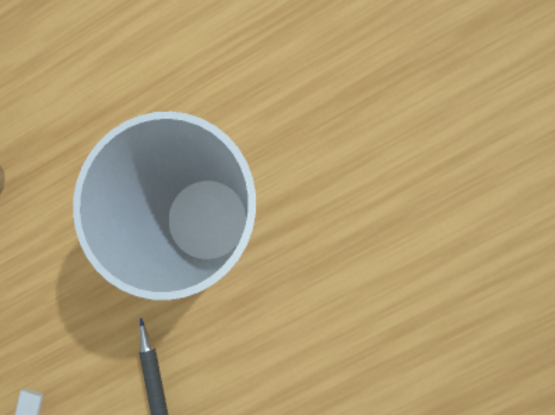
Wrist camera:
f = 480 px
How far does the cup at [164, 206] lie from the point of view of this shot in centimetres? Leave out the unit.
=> 28
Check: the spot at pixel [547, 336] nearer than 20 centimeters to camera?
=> no
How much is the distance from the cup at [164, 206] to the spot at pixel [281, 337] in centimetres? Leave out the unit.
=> 10
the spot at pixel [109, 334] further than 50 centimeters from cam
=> no
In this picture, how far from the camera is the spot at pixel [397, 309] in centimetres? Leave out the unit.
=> 28
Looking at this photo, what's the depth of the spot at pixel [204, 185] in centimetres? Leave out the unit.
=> 29
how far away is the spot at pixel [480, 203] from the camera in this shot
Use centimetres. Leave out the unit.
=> 28
